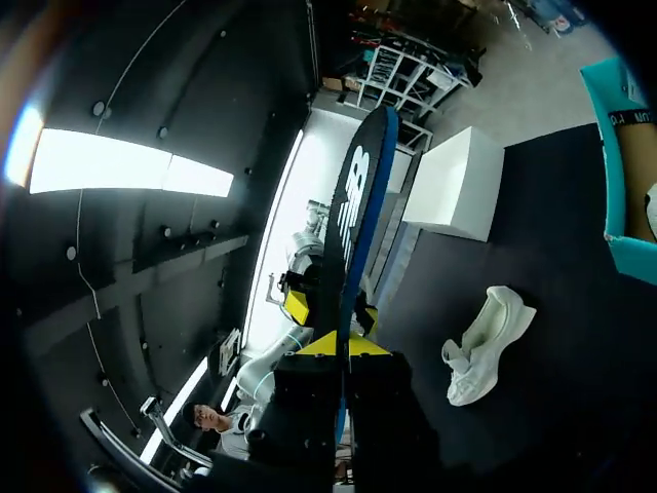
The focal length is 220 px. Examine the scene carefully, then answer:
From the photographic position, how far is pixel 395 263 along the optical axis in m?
1.178

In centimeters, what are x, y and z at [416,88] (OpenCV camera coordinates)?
(139.9, -317.7, 312.0)

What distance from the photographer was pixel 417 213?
2.352 feet

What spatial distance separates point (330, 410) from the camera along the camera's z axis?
6.3cm

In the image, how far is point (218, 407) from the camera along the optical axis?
355.1 cm

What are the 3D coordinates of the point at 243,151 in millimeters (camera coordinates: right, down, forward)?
(-2051, -2073, 3729)

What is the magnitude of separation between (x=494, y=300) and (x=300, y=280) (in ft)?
1.188

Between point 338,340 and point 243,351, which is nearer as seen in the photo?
point 338,340

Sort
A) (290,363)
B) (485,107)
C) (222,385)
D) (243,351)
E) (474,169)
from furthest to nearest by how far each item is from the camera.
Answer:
1. (243,351)
2. (222,385)
3. (485,107)
4. (474,169)
5. (290,363)

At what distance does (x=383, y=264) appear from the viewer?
1.401 meters

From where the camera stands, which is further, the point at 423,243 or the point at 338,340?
the point at 423,243

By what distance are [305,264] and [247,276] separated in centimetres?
526.3

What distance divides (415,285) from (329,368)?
0.849 metres

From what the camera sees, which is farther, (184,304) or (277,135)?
(277,135)

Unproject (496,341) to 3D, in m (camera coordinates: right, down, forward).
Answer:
(0.276, 0.161, 0.295)

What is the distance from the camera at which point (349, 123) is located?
14.416 ft

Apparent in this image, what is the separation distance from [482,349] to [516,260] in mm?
228

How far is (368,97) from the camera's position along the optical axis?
13.419 ft

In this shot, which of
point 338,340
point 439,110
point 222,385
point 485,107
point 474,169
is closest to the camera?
point 338,340

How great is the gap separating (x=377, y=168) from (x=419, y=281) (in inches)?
32.67

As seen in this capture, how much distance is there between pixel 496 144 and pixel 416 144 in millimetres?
3858

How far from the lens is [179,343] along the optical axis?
9.880 feet

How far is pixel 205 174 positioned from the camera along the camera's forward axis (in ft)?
5.468
